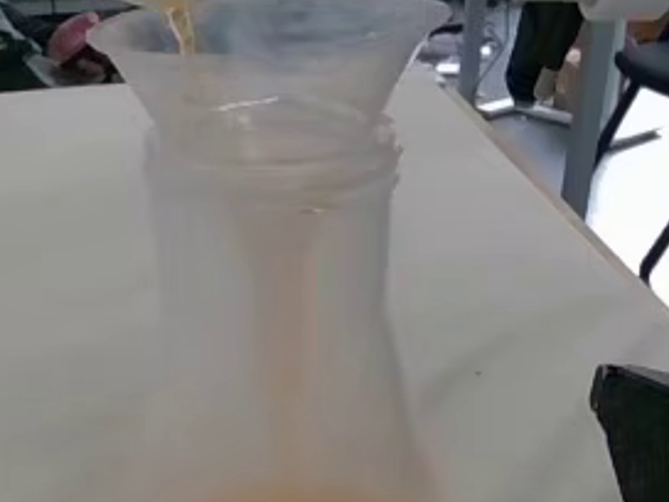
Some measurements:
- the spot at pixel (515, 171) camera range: 51.4 centimeters.
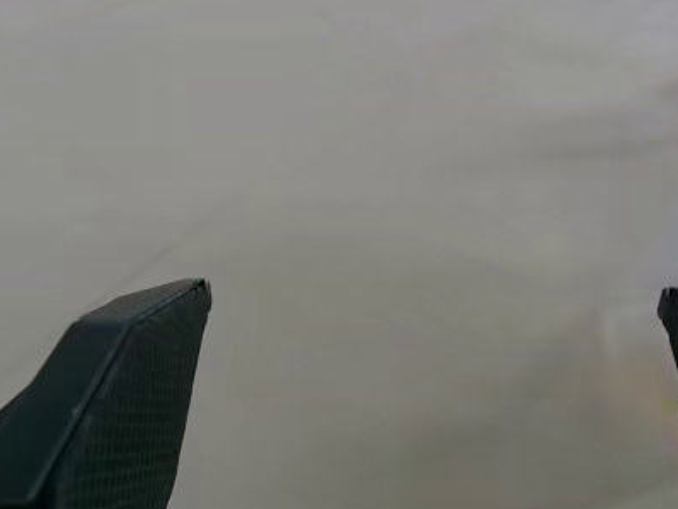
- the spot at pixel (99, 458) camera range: 6.6 centimeters.
